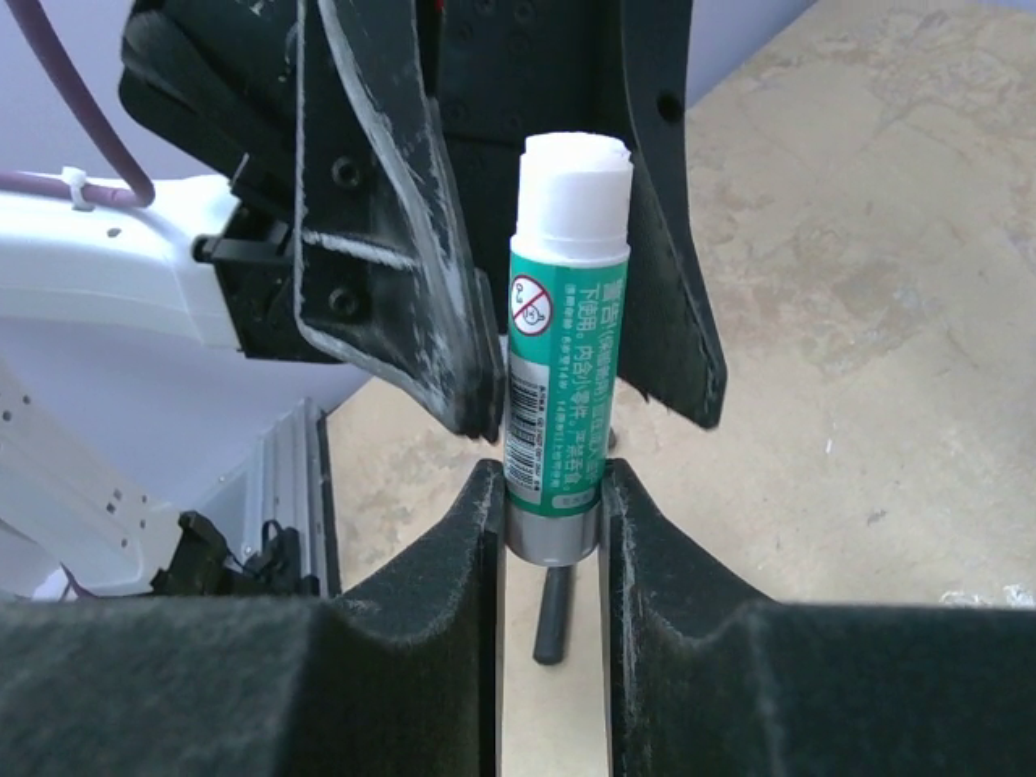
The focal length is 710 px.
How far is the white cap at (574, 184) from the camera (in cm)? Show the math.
Physical size ≈ 1.7 cm
Opposite edges: (569, 251), (579, 134)
Size in the image = √((579 - 569)² + (251 - 134)²) = 117 px
Depth = focal length × physical size / size in the image = 710 × 1.7 / 117 = 10.3 cm
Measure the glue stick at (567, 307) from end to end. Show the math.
Physical size ≈ 7.6 cm
Opposite edges: (557, 566), (574, 132)
Size in the image = √((574 - 557)² + (566 - 132)²) = 434 px
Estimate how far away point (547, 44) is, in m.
0.173
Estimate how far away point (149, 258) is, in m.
0.274
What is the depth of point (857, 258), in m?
0.477
